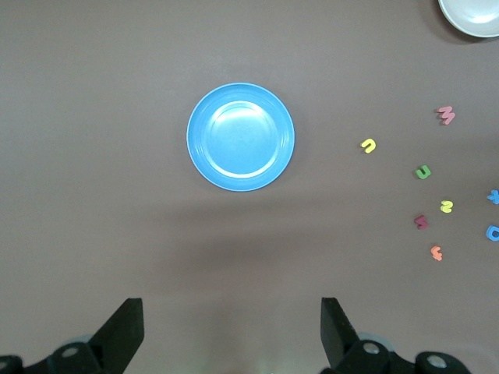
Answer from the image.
The blue plate seen at (239, 128) — how wide is it in reality? Answer in millimeters. No need to be exact. Just the number. Answer: 197
How far off is the blue plate seen at (239, 128) from whoever took this picture? Answer in millimeters. No need to be exact. Just the number. Answer: 571
